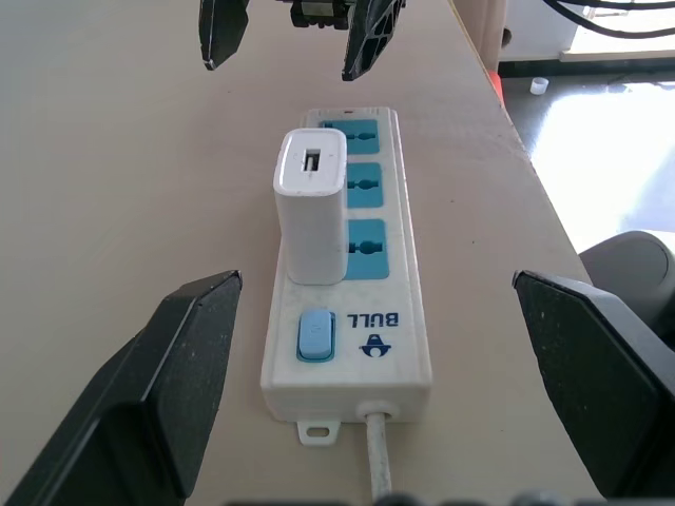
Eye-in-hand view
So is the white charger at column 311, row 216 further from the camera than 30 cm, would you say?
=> No.
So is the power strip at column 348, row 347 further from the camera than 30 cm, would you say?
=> No.
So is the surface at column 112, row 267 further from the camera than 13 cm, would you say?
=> Yes.
